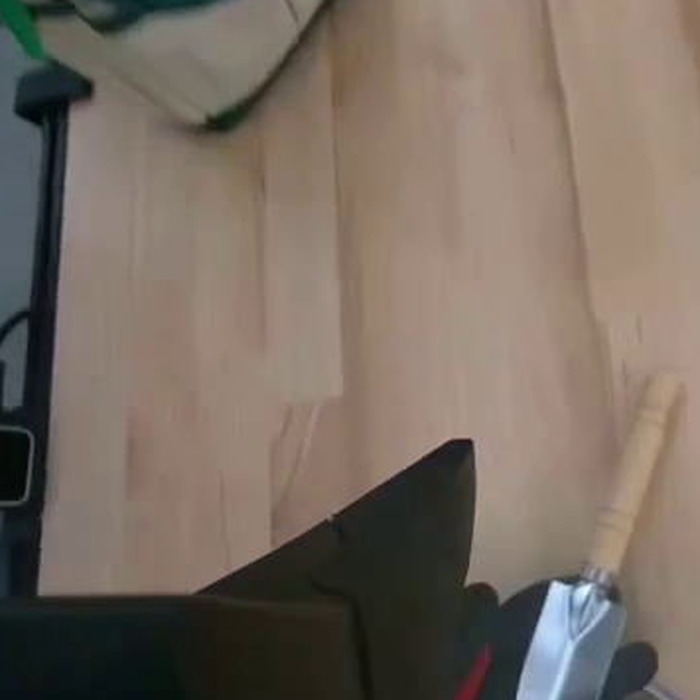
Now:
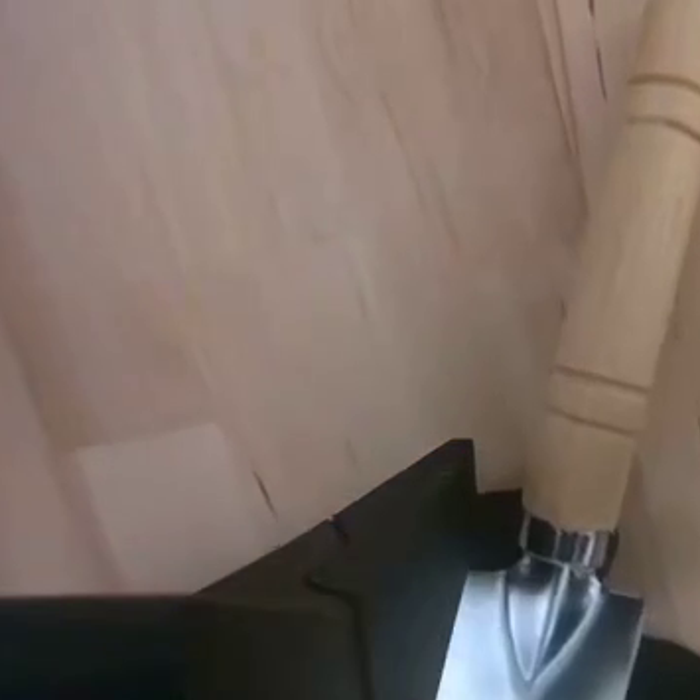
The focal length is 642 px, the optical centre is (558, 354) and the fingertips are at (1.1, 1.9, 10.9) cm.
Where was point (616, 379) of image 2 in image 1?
[622, 511]
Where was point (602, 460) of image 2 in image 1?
[614, 541]
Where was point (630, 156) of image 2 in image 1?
[634, 432]
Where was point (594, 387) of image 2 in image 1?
[614, 514]
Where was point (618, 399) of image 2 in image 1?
[622, 520]
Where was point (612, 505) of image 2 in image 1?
[616, 559]
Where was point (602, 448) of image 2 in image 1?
[614, 537]
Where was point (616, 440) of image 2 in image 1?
[620, 535]
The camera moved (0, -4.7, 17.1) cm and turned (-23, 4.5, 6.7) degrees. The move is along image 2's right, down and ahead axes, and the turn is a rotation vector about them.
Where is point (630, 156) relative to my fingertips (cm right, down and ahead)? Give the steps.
In image 1: (634, 432)
Lens distortion: too large to triangulate
Depth ≈ 11.2 cm
Right of the camera = (x − centre x) × depth / focal length = (630 − 558) × 11.2 / 642 = 1.3 cm
Down from the camera = (y − centre y) × depth / focal length = (156 − 354) × 11.2 / 642 = -3.5 cm
Offset = (right, down, depth) − fingertips = (1.3, -3.5, 11.2) − (1.1, 1.9, 10.9) = (0.2, -5.4, 0.3) cm
If I closed now, would that point be between the fingertips? no
